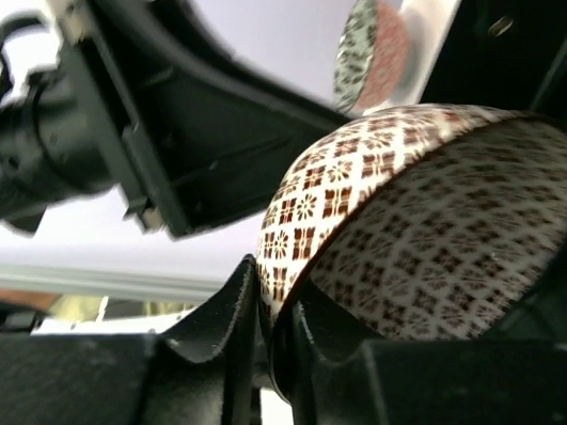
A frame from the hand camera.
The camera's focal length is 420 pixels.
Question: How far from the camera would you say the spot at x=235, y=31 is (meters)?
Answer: 0.504

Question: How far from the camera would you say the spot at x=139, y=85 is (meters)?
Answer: 0.153

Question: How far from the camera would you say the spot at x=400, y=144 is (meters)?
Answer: 0.104

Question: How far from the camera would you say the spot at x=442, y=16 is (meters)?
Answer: 0.369

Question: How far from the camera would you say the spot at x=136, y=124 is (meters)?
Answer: 0.153

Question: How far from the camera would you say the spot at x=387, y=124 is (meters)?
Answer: 0.114

